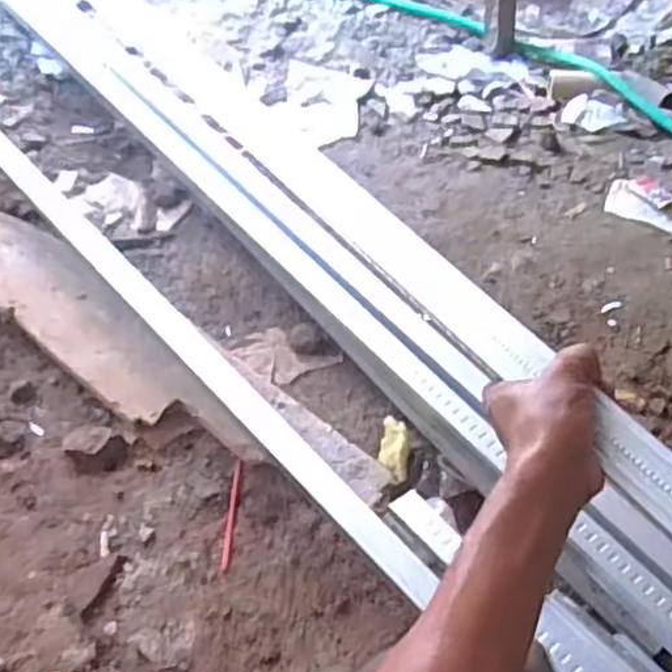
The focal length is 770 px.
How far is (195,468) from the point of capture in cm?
97.6

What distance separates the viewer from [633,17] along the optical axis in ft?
5.716

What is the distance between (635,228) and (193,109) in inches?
33.30

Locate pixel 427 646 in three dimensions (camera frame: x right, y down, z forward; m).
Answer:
(0.043, 0.148, 0.351)

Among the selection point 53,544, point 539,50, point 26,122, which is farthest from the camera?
point 539,50

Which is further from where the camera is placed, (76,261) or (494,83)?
(494,83)

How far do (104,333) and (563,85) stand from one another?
1.025 metres

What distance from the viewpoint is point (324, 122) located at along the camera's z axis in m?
1.545

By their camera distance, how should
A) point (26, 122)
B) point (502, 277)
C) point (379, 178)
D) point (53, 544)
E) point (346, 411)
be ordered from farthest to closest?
1. point (26, 122)
2. point (379, 178)
3. point (502, 277)
4. point (346, 411)
5. point (53, 544)

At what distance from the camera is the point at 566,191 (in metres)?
1.347

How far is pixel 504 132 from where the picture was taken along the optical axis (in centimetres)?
149.1

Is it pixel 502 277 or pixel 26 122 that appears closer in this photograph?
pixel 502 277

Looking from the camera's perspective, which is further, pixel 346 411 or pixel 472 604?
pixel 346 411

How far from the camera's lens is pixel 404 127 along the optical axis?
5.012 feet

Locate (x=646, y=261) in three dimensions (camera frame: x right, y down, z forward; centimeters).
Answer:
(49.5, -11.9, 119.6)

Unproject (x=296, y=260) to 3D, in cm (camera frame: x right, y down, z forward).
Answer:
(-5.3, -10.9, 122.0)

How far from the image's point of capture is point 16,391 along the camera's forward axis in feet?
3.494

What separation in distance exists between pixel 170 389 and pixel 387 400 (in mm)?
276

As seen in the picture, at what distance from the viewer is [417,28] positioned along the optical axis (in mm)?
1772

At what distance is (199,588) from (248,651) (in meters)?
0.096

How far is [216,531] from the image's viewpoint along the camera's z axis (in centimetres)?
90.6

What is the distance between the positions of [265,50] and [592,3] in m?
0.744

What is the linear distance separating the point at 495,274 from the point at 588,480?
797 millimetres
